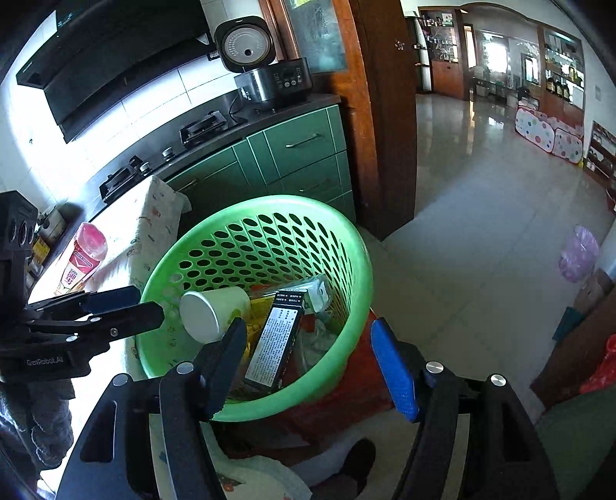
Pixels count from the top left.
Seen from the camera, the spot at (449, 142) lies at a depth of 187.4 centimeters.
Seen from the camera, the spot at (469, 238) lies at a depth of 110.5 centimeters.
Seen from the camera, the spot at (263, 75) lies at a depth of 64.3 centimeters.
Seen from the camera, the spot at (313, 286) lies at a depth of 32.9 centimeters.
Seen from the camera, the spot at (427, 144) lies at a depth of 190.5 centimeters.
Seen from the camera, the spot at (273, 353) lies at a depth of 25.0 centimeters.
